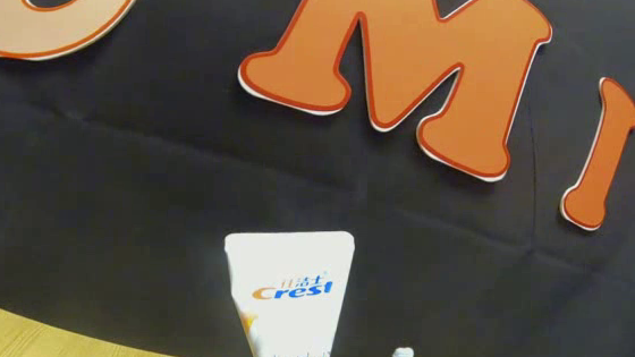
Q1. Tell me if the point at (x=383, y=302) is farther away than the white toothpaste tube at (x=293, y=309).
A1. Yes.

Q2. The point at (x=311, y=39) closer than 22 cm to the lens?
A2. No.

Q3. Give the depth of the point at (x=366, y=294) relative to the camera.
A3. Approximately 45.2 cm.

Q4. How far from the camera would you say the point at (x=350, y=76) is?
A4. Approximately 38.7 cm.

